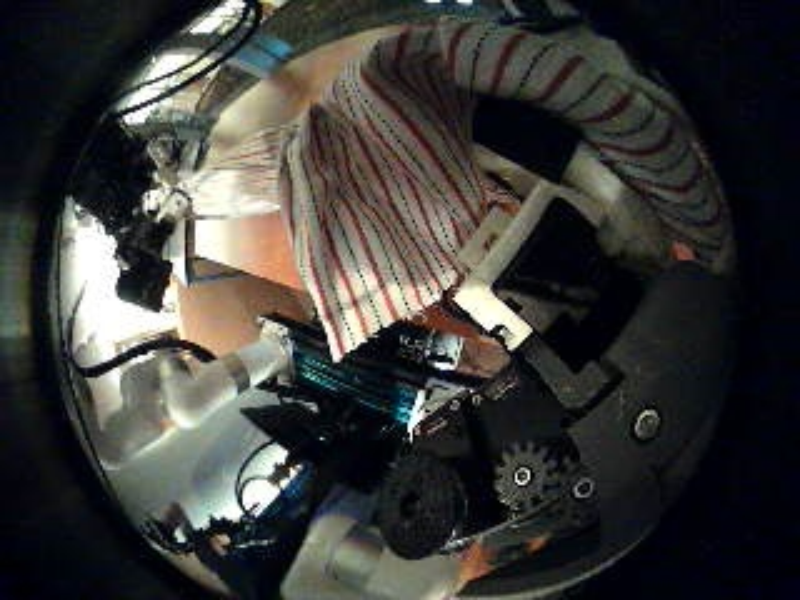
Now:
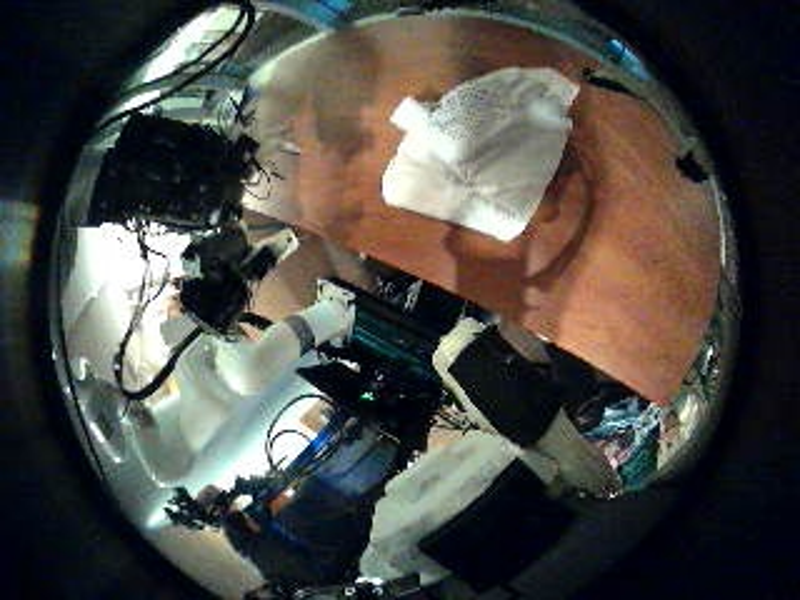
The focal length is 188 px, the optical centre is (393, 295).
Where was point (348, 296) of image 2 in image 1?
[282, 330]
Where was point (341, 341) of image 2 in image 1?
[287, 379]
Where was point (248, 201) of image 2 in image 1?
[200, 249]
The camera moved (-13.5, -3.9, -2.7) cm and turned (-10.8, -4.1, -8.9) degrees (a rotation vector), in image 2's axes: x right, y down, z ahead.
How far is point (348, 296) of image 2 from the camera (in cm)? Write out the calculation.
In image 1: (282, 330)
Lens distortion: too large to triangulate
Estimated depth ≈ 47.6 cm
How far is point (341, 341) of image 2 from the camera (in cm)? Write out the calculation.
In image 1: (287, 379)
Lens distortion: too large to triangulate
Estimated depth ≈ 53.5 cm
